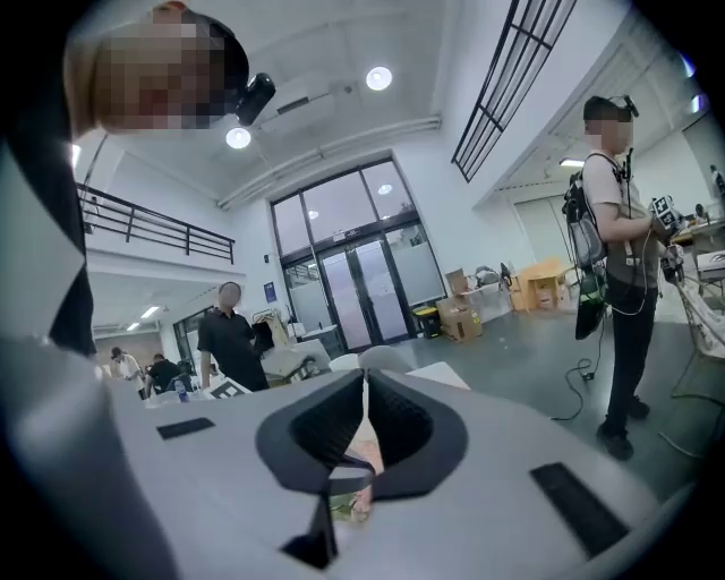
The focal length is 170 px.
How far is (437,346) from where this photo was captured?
2741 mm

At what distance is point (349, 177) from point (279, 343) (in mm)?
4499

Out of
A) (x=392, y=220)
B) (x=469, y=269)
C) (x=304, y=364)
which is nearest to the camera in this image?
(x=304, y=364)

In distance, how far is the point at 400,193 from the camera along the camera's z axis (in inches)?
154.02

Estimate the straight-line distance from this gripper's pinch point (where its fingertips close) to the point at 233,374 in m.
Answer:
1.602

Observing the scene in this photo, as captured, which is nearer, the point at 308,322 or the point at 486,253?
the point at 486,253

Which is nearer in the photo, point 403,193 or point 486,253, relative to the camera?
point 486,253

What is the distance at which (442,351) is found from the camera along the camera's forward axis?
2486 mm

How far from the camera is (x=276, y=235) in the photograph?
4.230 meters

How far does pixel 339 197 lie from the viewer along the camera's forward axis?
4120 mm

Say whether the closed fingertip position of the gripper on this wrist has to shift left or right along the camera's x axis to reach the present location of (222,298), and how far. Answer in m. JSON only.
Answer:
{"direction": "left", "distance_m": 1.217}

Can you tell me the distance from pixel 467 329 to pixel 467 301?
0.580 m

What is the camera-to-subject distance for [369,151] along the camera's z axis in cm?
371.8

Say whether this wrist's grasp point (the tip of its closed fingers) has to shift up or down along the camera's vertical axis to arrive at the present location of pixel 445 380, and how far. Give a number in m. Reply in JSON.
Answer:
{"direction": "down", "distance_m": 0.306}

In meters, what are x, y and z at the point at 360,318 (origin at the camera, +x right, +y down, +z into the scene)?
(-0.071, 0.803, 3.780)

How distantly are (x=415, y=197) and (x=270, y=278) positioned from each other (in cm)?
386.9

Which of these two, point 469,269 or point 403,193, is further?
point 403,193

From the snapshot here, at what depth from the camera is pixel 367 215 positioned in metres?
3.965

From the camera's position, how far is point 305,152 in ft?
11.967

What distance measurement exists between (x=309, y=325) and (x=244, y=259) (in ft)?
8.090

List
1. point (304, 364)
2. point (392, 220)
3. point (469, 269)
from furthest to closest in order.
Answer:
point (392, 220) → point (469, 269) → point (304, 364)

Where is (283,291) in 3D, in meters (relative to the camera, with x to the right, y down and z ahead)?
(-1.920, 0.204, 3.862)

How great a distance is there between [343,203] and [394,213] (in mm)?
1316

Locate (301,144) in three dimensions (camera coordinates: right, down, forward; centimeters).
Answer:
(-165.4, -370.4, 366.1)

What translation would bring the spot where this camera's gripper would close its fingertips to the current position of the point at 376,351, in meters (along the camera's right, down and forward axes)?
(0.094, 0.417, 1.013)

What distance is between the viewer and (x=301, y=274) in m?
4.054

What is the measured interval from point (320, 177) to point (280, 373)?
4583 mm
